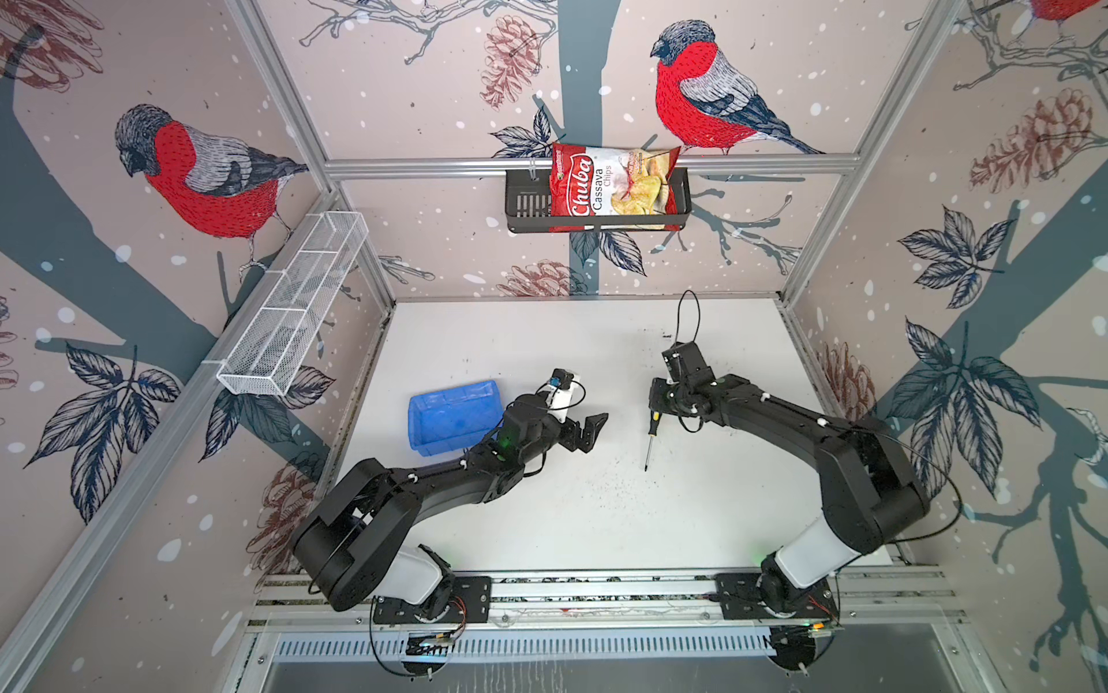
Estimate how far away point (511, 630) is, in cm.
72.3
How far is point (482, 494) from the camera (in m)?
0.61
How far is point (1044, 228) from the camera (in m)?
0.58
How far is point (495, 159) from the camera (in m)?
0.96
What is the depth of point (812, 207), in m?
1.06
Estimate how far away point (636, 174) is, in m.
0.87
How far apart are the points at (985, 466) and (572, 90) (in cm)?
99.7
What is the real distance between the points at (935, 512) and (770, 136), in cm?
81.5
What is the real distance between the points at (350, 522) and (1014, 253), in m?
0.98
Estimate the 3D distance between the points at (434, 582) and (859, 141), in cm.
119.0
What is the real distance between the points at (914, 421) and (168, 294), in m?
1.30
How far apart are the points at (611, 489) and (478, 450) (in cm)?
34.9
